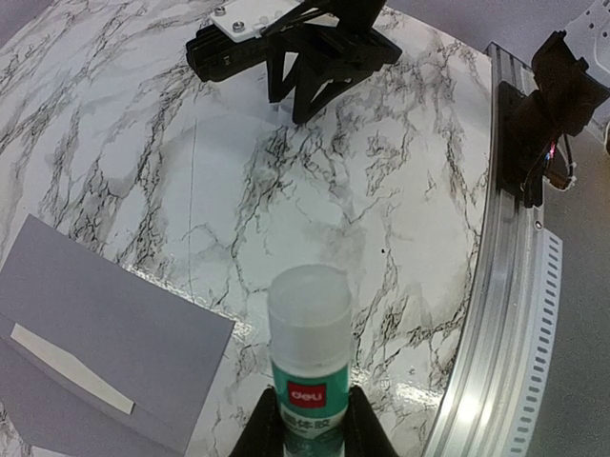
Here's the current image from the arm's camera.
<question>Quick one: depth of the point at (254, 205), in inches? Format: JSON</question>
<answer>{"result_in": 10.1}</answer>
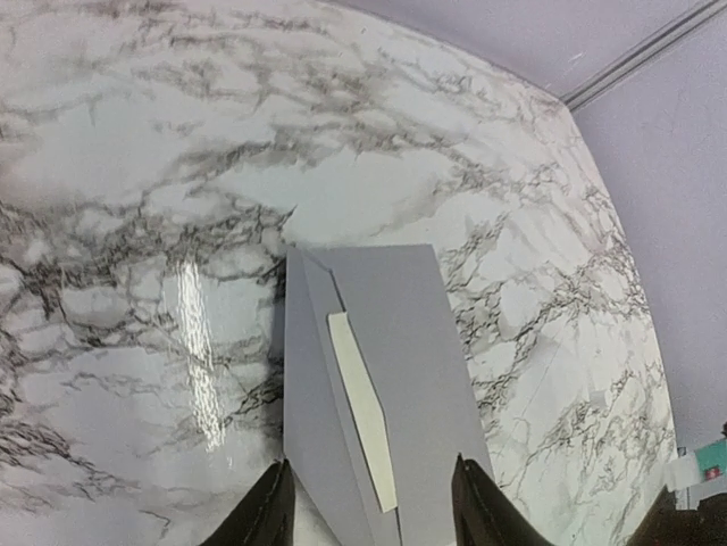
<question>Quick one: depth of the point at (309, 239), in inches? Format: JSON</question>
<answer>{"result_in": 9.8}</answer>
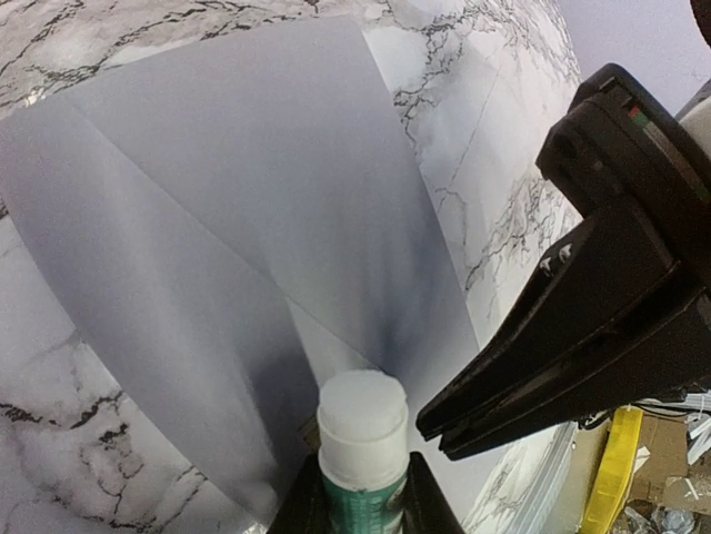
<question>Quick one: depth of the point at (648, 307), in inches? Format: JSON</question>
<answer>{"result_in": 2.8}</answer>
